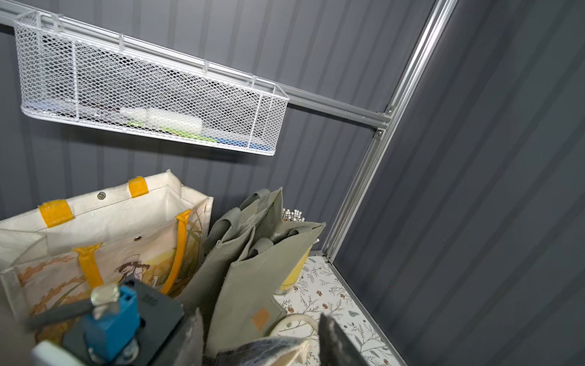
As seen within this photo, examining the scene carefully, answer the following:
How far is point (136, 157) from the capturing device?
1.610ft

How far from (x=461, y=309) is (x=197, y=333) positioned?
670mm

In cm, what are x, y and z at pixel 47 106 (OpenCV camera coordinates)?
(-34.4, -10.0, 30.2)

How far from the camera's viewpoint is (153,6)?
399 millimetres

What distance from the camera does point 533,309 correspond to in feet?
1.593

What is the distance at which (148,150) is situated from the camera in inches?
19.48

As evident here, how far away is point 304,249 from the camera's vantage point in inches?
19.15

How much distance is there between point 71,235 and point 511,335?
0.814 m

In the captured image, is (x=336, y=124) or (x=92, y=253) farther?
(x=336, y=124)

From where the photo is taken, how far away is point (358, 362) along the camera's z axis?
0.070m

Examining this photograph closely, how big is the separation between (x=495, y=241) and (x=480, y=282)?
0.087 metres

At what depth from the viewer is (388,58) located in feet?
2.161

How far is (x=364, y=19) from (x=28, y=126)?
2.327 feet

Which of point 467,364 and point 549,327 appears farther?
point 467,364

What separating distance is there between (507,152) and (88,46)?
2.436ft

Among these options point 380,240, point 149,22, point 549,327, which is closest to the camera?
point 149,22

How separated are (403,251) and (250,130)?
1.706 feet

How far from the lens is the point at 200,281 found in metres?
0.356

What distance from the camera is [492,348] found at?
1.726 ft

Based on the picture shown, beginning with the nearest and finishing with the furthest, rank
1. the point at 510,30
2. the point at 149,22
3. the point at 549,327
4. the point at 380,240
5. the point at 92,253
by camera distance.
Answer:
the point at 92,253 → the point at 149,22 → the point at 549,327 → the point at 510,30 → the point at 380,240

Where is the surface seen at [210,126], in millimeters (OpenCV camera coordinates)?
(-152, -96, 431)

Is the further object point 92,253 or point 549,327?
point 549,327

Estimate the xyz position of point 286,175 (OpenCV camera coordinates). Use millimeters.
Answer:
(-23, -17, 683)
